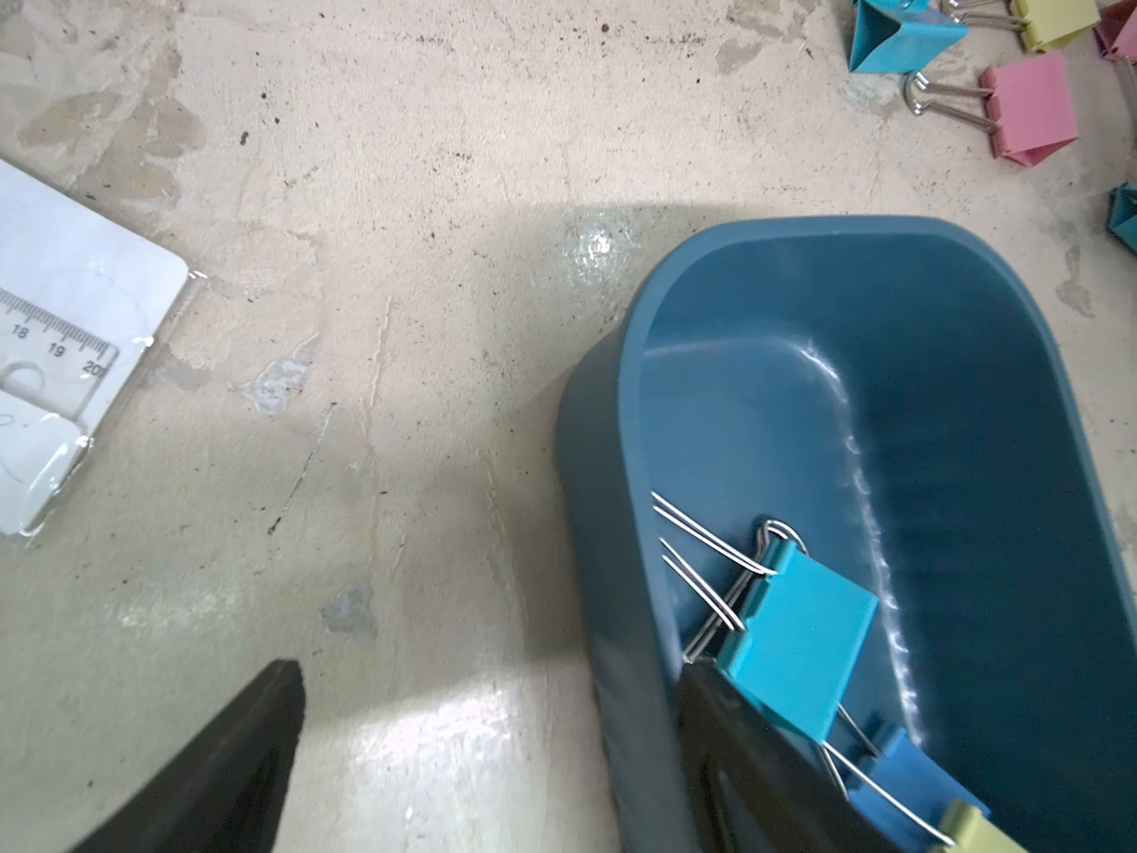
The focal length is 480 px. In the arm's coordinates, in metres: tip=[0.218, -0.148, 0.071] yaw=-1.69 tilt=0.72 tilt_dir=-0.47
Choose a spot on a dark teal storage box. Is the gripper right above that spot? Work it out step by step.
Dark teal storage box: at (944, 355)
Spot straight below the gripper: (450, 626)
Gap right in the image ≈ 0.167 m
Gap up in the image ≈ 0.083 m
Image right, in the arm's axes = (cos(yaw), sin(yaw)) = (cos(-1.69), sin(-1.69)) = (-0.119, -0.993)
Image up, in the arm's axes = (-sin(yaw), cos(yaw)) = (0.993, -0.119)
Move = gap right × image right + gap up × image up = 0.167 × (-0.119, -0.993) + 0.083 × (0.993, -0.119) = (0.063, -0.176) m
Goal = tip + move = (0.218, -0.148) + (0.063, -0.176) = (0.281, -0.324) m
Length of the move = √(0.063² + (-0.176)²) = 0.187 m
Lined up (within 0.02 m)? 0.187 ≥ 0.02, so no
